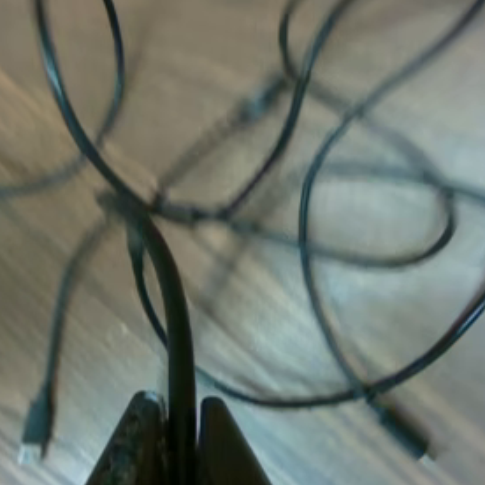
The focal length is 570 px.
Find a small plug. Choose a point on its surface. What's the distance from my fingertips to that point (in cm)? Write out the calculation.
Where the fingertips would meet: pixel (192, 424), depth ≈ 9.5 cm
Small plug: pixel (41, 417), depth ≈ 35.6 cm
Ahead = object depth - fingertip depth = 35.6 - 9.5 = 26.1 cm
Right of the fingertips ≈ -9.5 cm
Down from the fingertips ≈ 9.2 cm
Total distance = sqrt(ahead^2 + right^2 + down^2) = sqrt(26.1^2 + (-9.5)^2 + 9.2^2) = 29.3 cm
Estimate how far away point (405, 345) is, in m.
0.283
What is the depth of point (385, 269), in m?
0.289
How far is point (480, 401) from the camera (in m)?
0.269
